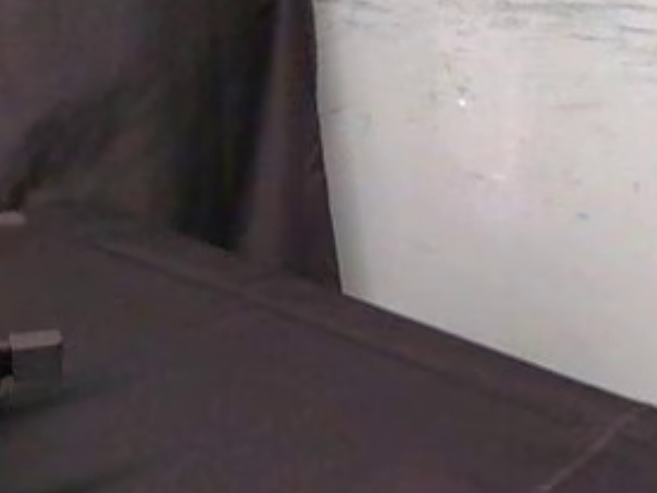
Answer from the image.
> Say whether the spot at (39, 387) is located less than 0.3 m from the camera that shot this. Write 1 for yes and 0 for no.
0
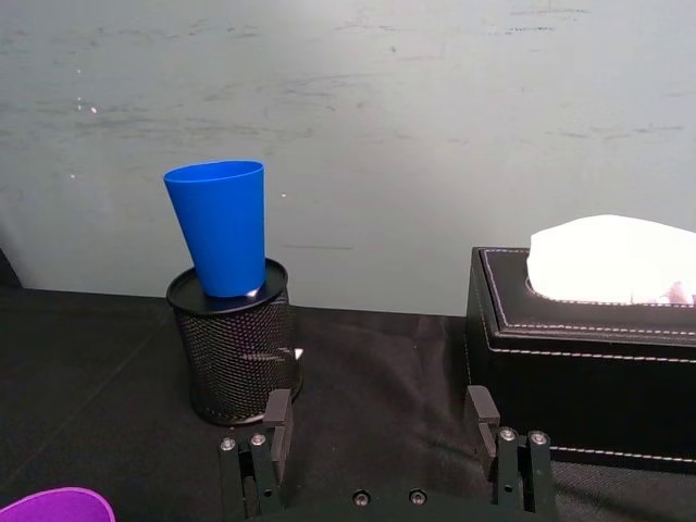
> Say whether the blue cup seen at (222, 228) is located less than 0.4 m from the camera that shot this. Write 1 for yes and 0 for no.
1
